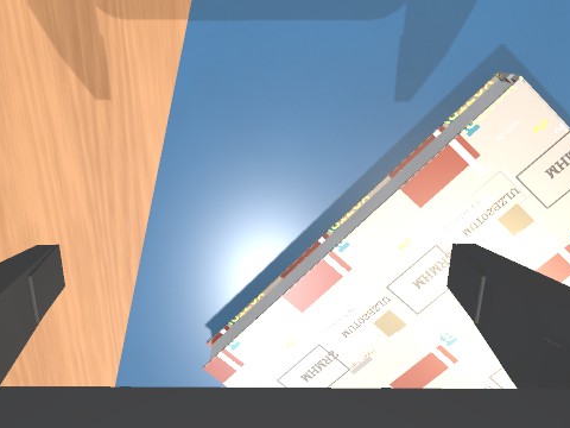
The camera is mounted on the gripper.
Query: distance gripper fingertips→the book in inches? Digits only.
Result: 3.0
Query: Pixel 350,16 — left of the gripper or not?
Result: no
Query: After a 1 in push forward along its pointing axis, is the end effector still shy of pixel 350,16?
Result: yes
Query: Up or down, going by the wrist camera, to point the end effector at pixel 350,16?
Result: up
